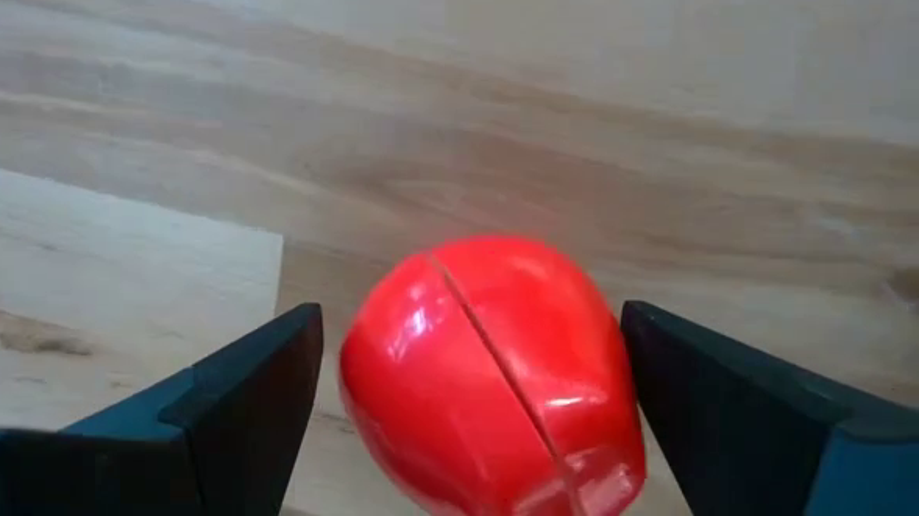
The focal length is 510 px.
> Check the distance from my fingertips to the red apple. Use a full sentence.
Measured at the fingertips, my distance to the red apple is 2.4 cm.
